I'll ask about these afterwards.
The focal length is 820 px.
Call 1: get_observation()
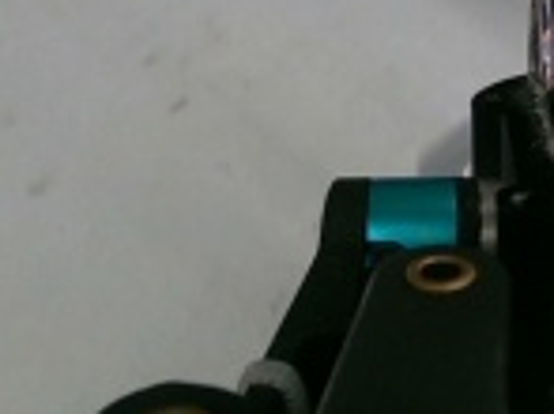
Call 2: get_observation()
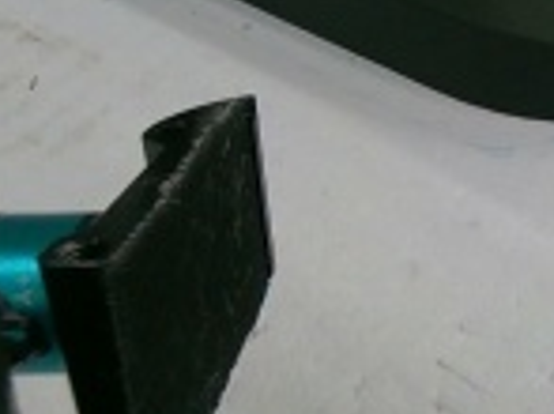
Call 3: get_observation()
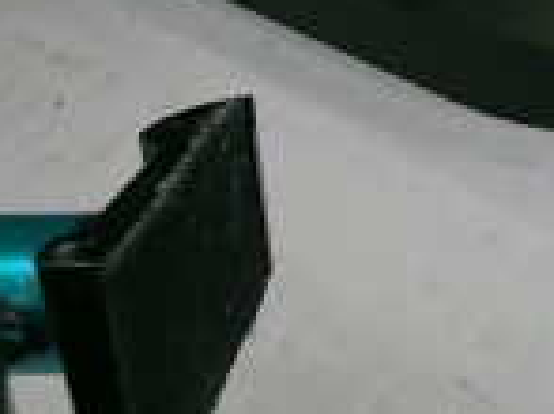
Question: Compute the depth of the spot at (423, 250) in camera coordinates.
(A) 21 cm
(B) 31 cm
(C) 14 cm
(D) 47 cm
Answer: (A)

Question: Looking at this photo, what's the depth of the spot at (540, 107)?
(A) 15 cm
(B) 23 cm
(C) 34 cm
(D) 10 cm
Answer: (B)

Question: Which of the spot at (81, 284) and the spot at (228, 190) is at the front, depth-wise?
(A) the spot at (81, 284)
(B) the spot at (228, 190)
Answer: (A)

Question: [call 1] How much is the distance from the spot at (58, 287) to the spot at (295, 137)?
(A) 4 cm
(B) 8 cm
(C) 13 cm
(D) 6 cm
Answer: (D)

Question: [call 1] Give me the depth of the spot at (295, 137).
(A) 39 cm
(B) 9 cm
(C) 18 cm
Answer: (C)

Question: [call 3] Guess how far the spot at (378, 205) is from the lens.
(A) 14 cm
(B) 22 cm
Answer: (B)

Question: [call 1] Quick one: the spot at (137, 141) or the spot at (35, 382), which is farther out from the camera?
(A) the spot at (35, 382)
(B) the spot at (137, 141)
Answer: (B)

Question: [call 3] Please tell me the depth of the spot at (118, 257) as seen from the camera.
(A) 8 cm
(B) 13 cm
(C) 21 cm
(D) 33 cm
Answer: (A)

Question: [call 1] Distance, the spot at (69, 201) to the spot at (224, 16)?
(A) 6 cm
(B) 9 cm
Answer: (A)

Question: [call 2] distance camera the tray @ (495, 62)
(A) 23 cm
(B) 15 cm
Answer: (A)

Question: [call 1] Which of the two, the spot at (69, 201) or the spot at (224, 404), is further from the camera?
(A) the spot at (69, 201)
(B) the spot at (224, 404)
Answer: (A)

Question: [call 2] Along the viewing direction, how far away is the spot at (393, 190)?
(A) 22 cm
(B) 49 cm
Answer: (A)

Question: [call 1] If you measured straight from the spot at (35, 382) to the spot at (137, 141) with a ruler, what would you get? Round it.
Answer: 5 cm

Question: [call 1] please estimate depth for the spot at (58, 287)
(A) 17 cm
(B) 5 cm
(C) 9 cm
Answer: (A)

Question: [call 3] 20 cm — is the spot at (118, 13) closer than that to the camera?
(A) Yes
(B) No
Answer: (B)

